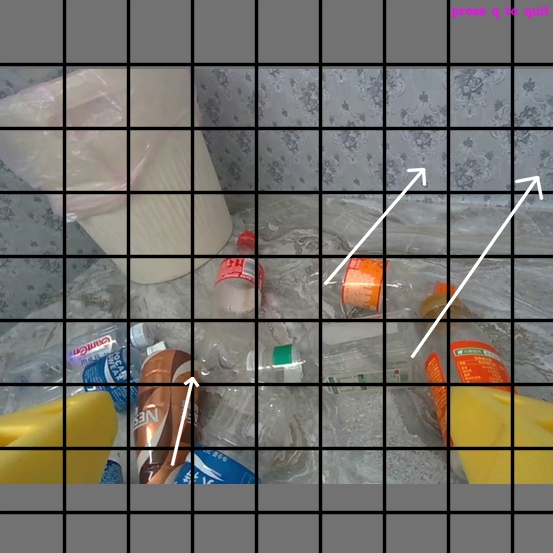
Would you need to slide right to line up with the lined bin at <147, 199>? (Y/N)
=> N
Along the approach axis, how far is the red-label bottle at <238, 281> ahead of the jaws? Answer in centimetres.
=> 30.2 cm
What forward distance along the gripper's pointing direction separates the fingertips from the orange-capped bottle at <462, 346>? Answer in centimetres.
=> 14.3 cm
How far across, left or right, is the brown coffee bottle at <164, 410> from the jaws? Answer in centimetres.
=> left 10.3 cm
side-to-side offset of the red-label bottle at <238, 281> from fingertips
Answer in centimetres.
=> left 4.8 cm
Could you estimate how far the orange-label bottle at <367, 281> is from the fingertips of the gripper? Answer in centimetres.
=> 28.7 cm
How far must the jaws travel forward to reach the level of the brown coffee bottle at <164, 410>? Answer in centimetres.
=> 15.4 cm
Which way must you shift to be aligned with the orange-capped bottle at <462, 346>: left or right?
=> right
